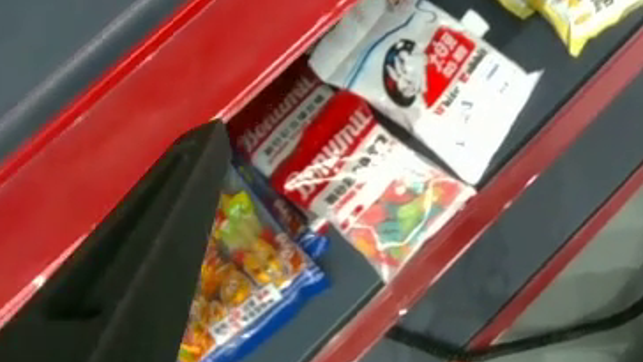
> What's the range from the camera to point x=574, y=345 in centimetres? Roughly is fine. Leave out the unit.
94
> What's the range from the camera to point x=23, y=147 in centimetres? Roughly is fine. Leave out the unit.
20
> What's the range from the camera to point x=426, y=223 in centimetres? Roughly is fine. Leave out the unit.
57
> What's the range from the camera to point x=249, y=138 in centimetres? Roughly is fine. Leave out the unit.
67
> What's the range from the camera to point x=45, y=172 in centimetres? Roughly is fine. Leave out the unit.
21
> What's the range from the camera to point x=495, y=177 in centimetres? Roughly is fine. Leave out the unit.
57
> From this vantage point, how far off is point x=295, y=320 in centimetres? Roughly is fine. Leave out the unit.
58
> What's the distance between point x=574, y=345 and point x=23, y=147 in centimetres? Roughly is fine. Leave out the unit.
95
